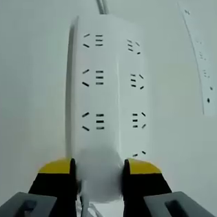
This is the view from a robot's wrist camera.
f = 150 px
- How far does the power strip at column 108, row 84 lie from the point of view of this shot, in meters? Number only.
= 0.148
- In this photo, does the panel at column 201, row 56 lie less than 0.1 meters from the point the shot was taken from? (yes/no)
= no
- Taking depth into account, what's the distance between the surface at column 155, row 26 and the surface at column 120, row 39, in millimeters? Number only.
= 116
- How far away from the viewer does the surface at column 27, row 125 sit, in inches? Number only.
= 6.0
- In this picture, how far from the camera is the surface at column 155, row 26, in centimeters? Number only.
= 22.2
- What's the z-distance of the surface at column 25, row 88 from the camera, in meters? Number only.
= 0.153
